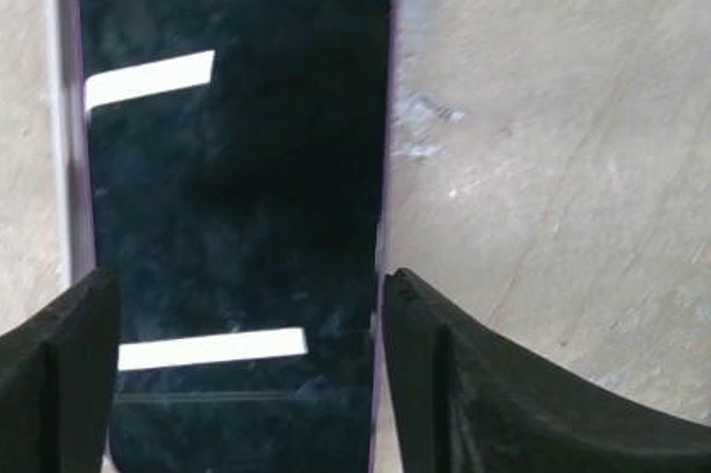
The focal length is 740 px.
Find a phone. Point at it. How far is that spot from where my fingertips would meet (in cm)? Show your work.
Where the fingertips would meet: pixel (251, 284), depth ≈ 15.0 cm
Phone: pixel (233, 0), depth ≈ 16.7 cm
Forward = object depth - fingertip depth = 16.7 - 15.0 = 1.7 cm
Right of the fingertips ≈ -0.4 cm
Down from the fingertips ≈ -6.2 cm
Distance = sqrt(forward^2 + right^2 + down^2) = sqrt(1.7^2 + (-0.4)^2 + (-6.2)^2) = 6.4 cm
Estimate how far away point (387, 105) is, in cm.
17.7
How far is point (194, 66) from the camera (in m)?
0.173
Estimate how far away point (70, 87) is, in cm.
17.9
